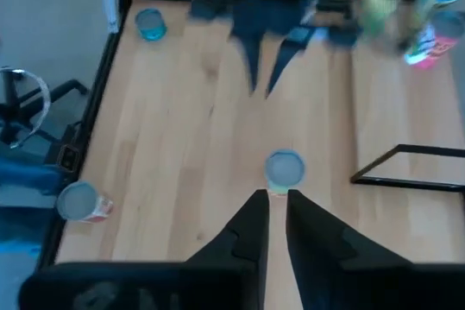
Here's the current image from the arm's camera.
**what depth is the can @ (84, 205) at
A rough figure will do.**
45 cm

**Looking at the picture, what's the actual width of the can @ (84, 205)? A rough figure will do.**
8 cm

